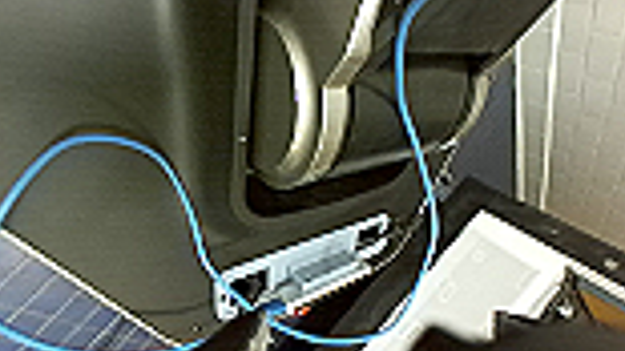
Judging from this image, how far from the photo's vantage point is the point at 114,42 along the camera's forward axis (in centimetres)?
21.0

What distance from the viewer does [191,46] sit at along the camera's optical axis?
0.23 meters

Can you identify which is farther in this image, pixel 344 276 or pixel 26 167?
pixel 344 276

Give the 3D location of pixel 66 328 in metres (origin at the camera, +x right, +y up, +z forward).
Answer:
(-0.435, -0.271, 0.626)

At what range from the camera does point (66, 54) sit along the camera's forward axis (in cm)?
19.8

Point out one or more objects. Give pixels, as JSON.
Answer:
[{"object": "blue cable", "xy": [179, 187]}]

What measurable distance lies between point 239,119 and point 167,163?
6.4 cm

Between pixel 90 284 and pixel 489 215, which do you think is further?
pixel 489 215

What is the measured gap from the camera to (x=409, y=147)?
27.3cm

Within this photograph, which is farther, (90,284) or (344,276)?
(344,276)

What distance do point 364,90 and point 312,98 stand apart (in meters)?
0.03

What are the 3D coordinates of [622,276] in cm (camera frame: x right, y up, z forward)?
(63.8, -20.7, 73.8)

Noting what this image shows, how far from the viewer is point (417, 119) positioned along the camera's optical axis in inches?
9.95

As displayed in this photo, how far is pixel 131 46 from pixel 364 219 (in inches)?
11.36

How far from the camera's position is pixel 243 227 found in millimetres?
303

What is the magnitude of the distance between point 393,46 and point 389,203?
0.27 meters

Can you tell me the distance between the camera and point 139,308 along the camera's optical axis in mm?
272

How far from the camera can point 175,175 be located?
25.1cm
